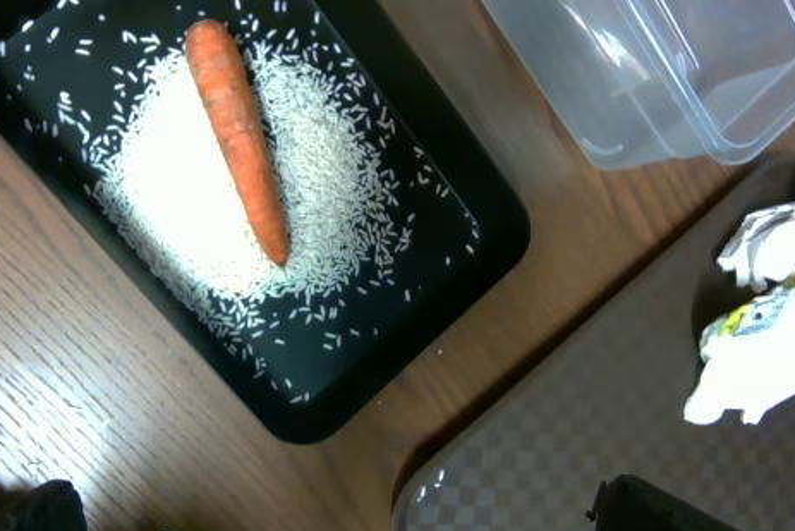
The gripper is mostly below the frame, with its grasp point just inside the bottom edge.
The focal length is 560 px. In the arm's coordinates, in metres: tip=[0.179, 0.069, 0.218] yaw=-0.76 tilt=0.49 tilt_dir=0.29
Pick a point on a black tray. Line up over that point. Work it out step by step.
Black tray: pixel (488, 241)
Going straight down, the gripper lands at: (231, 355)
Error right in the picture ≈ 0.156 m
Error up in the picture ≈ 0.068 m
Picture right, in the arm's axes = (cos(yaw), sin(yaw)) = (cos(-0.76), sin(-0.76)) = (0.725, -0.689)
Picture up, in the arm's axes = (-sin(yaw), cos(yaw)) = (0.689, 0.725)
Move = error right × picture right + error up × picture up = 0.156 × (0.725, -0.689) + 0.068 × (0.689, 0.725) = (0.160, -0.058) m
Target = tip + move = (0.179, 0.069) + (0.160, -0.058) = (0.339, 0.011) m
Length of the move = √(0.160² + (-0.058)²) = 0.170 m
Lined up before the move (within 0.02 m)? 0.170 ≥ 0.02, so no
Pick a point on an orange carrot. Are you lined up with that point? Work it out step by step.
Orange carrot: pixel (241, 140)
Going straight down, the gripper lands at: (231, 355)
Error right in the picture ≈ 0.004 m
Error up in the picture ≈ 0.114 m
Picture right, in the arm's axes = (cos(yaw), sin(yaw)) = (cos(-0.76), sin(-0.76)) = (0.725, -0.689)
Picture up, in the arm's axes = (-sin(yaw), cos(yaw)) = (0.689, 0.725)
Move = error right × picture right + error up × picture up = 0.004 × (0.725, -0.689) + 0.114 × (0.689, 0.725) = (0.081, 0.080) m
Target = tip + move = (0.179, 0.069) + (0.081, 0.080) = (0.260, 0.149) m
Length of the move = √(0.081² + 0.080²) = 0.114 m
Lined up (within 0.02 m)? 0.114 ≥ 0.02, so no
